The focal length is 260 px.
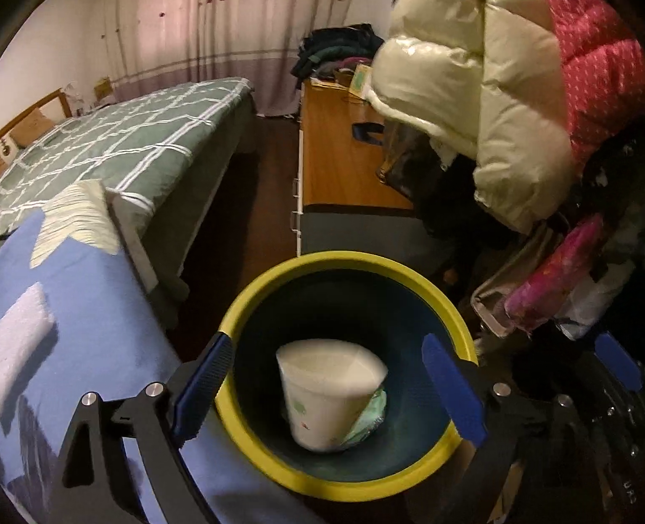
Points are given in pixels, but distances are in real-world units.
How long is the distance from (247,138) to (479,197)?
2.33 m

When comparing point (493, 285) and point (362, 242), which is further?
point (362, 242)

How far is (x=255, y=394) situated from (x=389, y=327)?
0.18 m

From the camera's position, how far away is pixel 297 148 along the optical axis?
212.1 centimetres

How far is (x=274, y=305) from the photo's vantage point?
0.26 meters

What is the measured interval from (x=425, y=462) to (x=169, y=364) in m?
0.21

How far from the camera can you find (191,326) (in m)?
1.01

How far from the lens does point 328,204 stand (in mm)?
549

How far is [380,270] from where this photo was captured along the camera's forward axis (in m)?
0.28

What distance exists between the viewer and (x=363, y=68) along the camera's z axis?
1155mm

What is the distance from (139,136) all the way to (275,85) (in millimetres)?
1899

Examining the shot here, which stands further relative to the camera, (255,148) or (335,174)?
(255,148)

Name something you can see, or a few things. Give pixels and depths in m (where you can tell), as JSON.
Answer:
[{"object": "wooden desk", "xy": [343, 159], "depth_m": 0.694}, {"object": "blue blanket", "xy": [95, 306]}, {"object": "crumpled green wrapper", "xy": [368, 419]}, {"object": "white paper cup", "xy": [326, 393]}, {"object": "green checked quilt", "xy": [129, 146], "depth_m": 0.737}, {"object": "pink bag", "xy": [554, 277]}]

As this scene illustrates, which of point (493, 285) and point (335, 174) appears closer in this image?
point (493, 285)

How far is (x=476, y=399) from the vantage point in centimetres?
6.2

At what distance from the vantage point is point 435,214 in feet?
1.21

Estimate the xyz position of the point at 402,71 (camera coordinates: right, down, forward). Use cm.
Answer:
(9.1, -21.9, 22.7)

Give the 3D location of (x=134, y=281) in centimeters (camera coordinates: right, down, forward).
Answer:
(-17.7, 1.7, 19.7)
